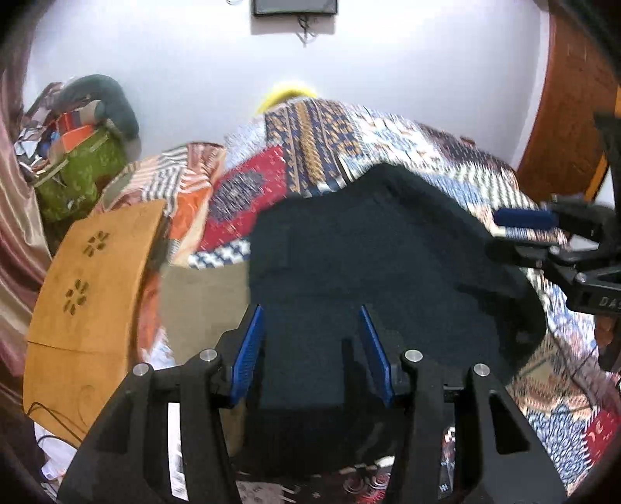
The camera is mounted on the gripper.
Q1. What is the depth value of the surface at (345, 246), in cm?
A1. 17.9

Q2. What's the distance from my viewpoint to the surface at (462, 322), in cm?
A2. 13.8

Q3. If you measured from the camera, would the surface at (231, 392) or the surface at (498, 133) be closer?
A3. surface at (231, 392)

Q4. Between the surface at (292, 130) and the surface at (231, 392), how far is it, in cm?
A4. 44.1

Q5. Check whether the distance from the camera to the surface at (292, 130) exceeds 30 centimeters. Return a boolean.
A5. True

